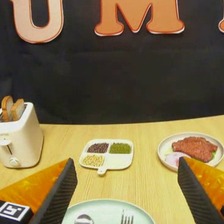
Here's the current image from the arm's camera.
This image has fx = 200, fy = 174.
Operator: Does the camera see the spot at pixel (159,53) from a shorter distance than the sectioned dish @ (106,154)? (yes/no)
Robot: No.
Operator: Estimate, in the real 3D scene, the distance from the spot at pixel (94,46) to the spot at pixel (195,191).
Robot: The distance is about 770mm.
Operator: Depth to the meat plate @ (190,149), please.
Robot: Around 556mm.
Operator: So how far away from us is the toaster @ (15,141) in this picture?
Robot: Roughly 506mm.
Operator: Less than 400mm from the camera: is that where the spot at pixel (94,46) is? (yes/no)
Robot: No.
